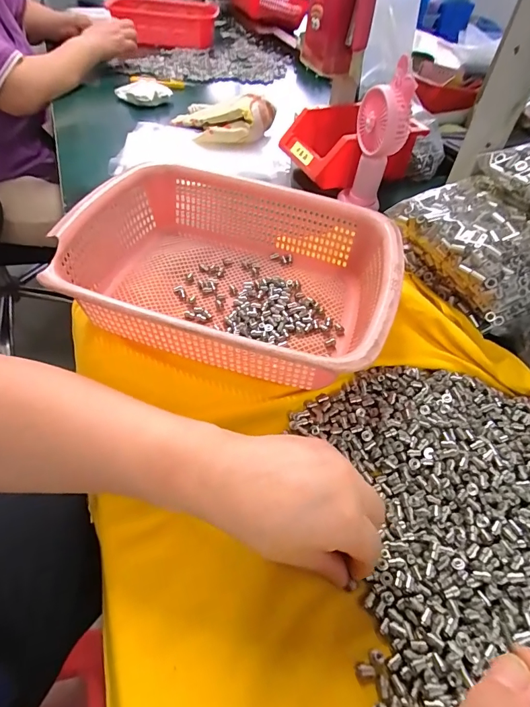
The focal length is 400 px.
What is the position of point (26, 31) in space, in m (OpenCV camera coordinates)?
(-0.593, -0.801, 0.995)

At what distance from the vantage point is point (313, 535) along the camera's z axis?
0.21 m

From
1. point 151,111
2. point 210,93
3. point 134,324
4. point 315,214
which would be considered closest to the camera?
point 134,324

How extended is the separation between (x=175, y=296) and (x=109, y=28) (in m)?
0.78

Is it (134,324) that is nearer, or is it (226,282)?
(134,324)

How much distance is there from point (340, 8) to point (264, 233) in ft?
1.14

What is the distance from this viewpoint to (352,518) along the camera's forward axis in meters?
0.22

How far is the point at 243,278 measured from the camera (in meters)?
0.44

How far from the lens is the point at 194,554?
10.19 inches

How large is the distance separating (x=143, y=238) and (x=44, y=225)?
1.962ft

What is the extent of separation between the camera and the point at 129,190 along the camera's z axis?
415 millimetres

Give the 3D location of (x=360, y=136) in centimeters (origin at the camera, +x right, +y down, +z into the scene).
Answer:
(12.7, -28.8, 53.1)

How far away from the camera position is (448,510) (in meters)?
0.29

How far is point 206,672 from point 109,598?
0.07m

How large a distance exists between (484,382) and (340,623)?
0.805ft

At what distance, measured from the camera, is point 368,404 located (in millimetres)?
346

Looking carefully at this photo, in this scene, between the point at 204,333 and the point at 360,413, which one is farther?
the point at 360,413

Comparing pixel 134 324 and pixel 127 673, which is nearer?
pixel 127 673

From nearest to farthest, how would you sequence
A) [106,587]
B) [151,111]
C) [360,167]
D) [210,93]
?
[106,587] → [360,167] → [151,111] → [210,93]

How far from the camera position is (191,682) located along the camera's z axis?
0.728 feet

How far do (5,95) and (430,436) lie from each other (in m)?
0.92

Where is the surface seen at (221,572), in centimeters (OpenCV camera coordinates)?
(-2.7, 13.8, 25.2)

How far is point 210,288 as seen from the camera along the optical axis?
0.42 meters
